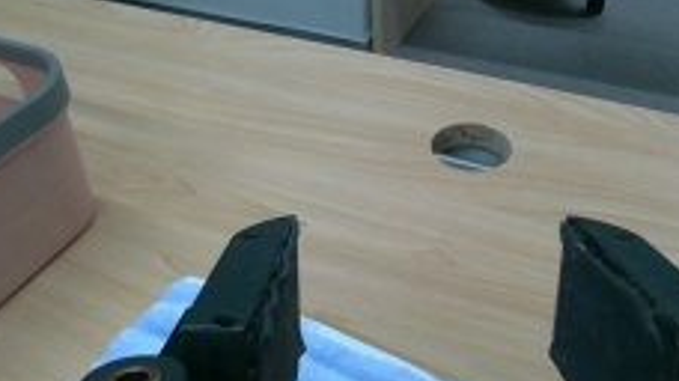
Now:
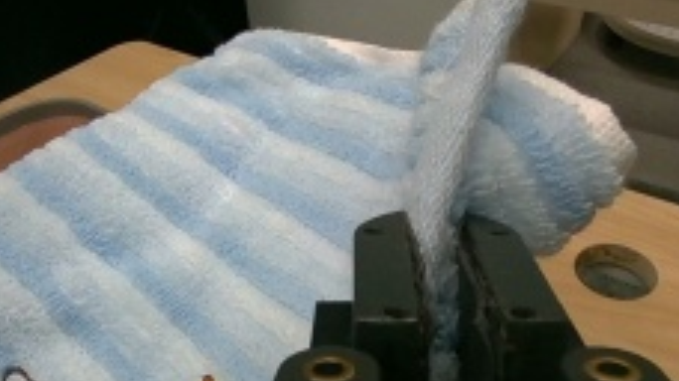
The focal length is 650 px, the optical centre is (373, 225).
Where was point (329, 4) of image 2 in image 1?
out of view
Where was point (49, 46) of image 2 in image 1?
out of view
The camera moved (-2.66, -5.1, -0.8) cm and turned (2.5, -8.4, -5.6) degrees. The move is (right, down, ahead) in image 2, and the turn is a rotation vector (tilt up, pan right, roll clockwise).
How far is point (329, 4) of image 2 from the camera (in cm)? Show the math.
In image 1: out of view, so can't triangulate
Estimated depth ≈ 165.1 cm
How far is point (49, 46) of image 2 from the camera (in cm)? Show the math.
In image 1: out of view, so can't triangulate
Estimated depth ≈ 148.8 cm
